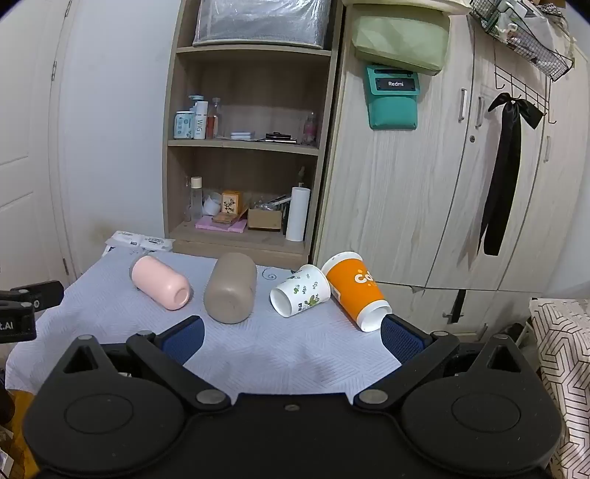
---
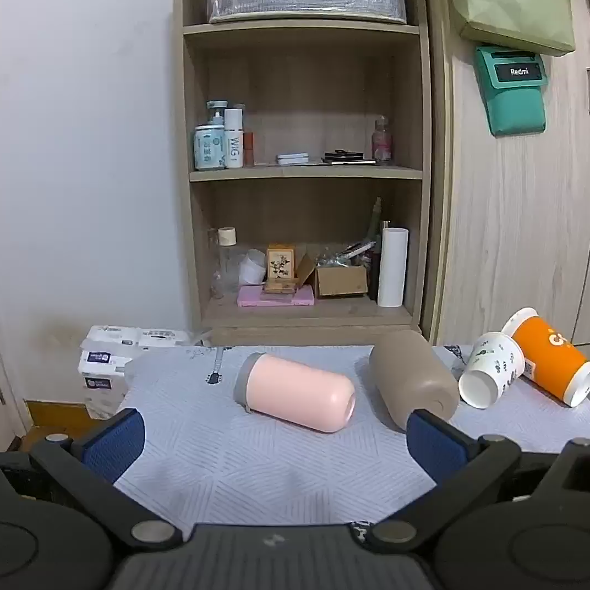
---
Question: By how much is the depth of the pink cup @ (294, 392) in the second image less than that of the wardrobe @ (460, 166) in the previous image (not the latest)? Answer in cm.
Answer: 26.1 centimeters

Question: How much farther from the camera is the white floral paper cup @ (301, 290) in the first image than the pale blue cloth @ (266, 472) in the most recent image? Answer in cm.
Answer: 6.9 centimeters

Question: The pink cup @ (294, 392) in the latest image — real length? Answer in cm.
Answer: 12.1 centimeters

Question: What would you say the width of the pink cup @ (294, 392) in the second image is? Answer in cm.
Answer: 6.0 centimeters

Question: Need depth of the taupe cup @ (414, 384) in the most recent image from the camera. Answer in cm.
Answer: 36.6 centimeters

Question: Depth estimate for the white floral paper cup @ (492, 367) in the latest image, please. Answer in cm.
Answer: 40.2 centimeters

